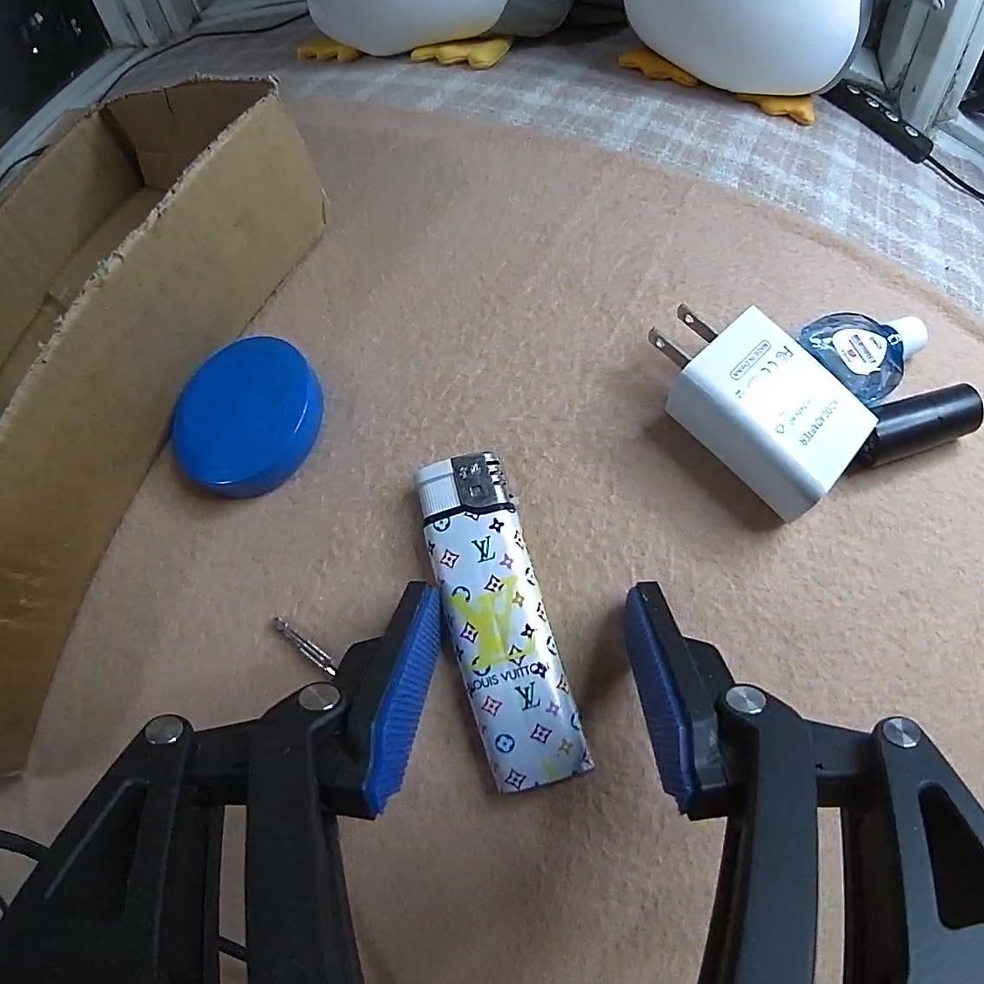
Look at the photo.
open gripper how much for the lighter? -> 0.023 m
